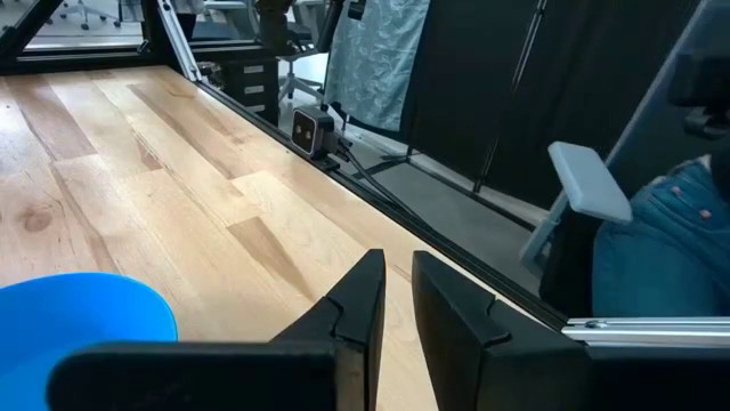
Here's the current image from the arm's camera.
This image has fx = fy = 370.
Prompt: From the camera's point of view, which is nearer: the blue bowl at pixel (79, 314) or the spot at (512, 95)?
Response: the blue bowl at pixel (79, 314)

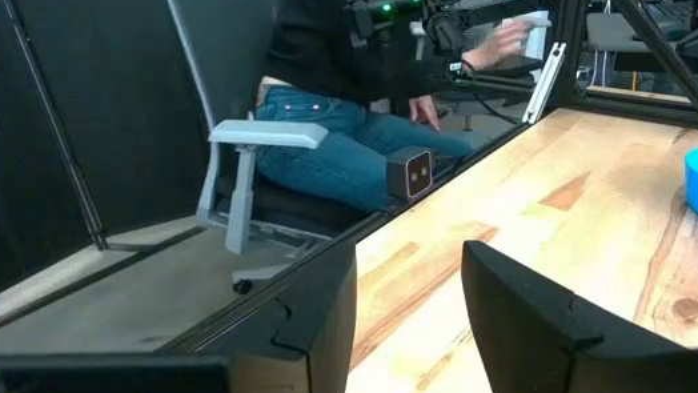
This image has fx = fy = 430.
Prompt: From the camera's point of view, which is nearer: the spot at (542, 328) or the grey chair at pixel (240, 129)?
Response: the spot at (542, 328)

